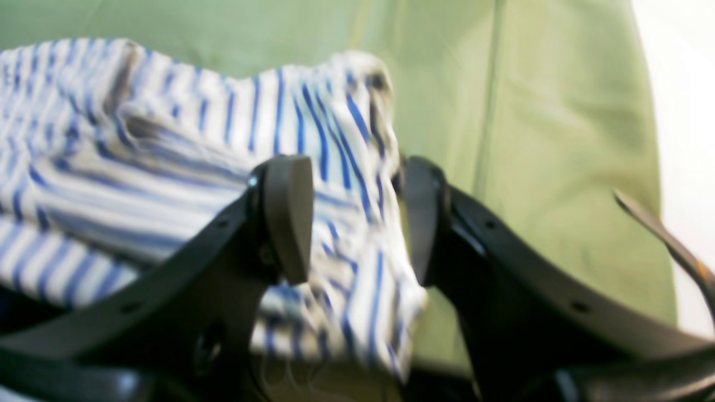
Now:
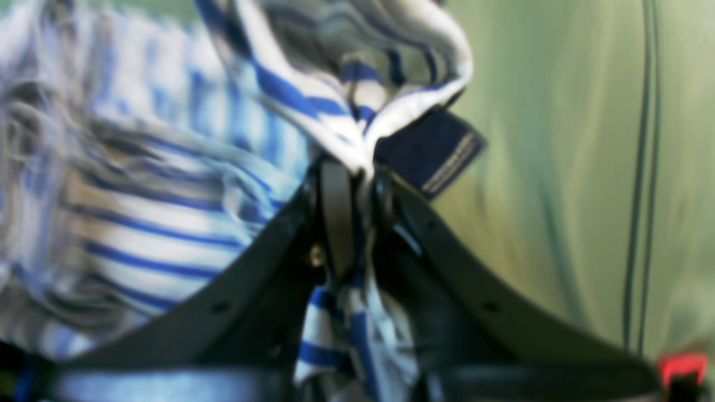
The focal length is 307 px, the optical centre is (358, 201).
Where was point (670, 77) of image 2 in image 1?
[498, 134]
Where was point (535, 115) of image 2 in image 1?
[418, 148]
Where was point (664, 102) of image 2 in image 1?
[494, 148]
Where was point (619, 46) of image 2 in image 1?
[470, 113]
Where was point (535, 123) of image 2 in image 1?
[418, 152]
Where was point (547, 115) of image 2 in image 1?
[426, 148]
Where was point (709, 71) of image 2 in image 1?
[520, 133]
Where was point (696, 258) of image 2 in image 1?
hidden
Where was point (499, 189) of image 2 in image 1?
[393, 191]
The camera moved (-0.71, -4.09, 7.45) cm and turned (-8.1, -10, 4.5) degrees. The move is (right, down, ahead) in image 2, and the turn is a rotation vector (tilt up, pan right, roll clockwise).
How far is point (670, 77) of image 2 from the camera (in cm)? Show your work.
Match in image 1: (498, 134)
Lens distortion: small
With the camera's turn undone = (498, 134) rotated by (8.1, 10, -4.5) degrees = (569, 62)
Shift in x = 569 - 670 = -101 px
Pixels from centre = 569 - 358 = 211 px
Depth = (focal length × move right - pixels from centre × move ahead) / shift = (307 × (-0.71) - 211 × 7.45) / (-101) = (-217.97 - 1571.95) / (-101) = -1789.92 / (-101) = 17.7 cm
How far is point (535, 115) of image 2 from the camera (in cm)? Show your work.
Match in image 1: (418, 148)
Lens distortion: small
With the camera's turn undone = (418, 148) rotated by (8.1, 10, -4.5) degrees = (473, 91)
Shift in x = 473 - 535 = -62 px
Pixels from centre = 473 - 358 = 115 px
Depth = (focal length × move right - pixels from centre × move ahead) / shift = (307 × (-0.71) - 115 × 7.45) / (-62) = (-217.97 - 856.75) / (-62) = -1074.72 / (-62) = 17.3 cm
